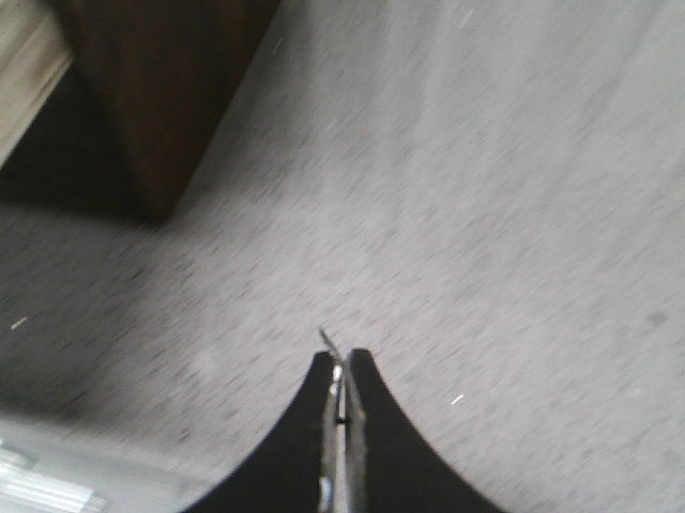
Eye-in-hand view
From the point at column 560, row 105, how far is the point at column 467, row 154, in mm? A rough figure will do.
Around 92 mm, point to point.
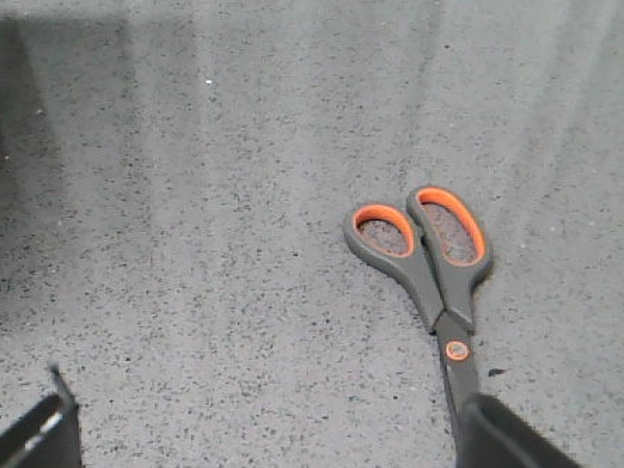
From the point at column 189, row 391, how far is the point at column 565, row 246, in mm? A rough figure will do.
Around 227 mm, point to point.
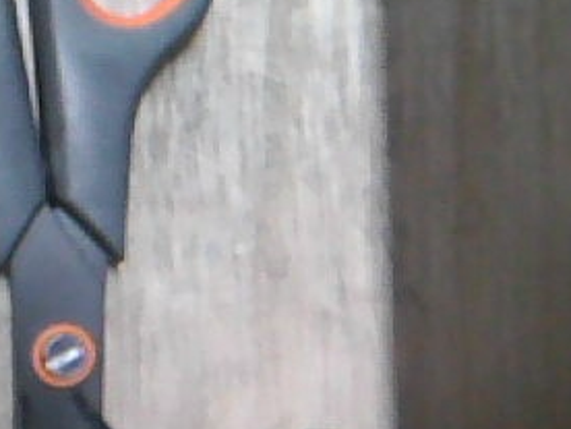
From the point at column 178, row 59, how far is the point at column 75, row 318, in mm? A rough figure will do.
Around 53 mm, point to point.
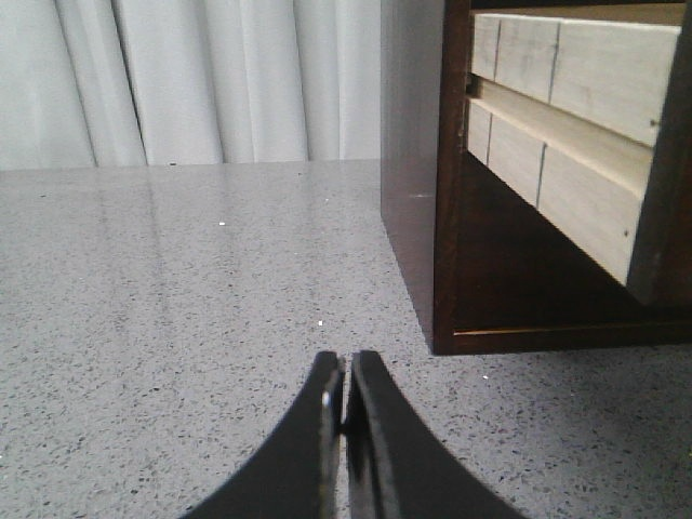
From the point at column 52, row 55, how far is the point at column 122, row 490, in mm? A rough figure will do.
Around 647 mm, point to point.
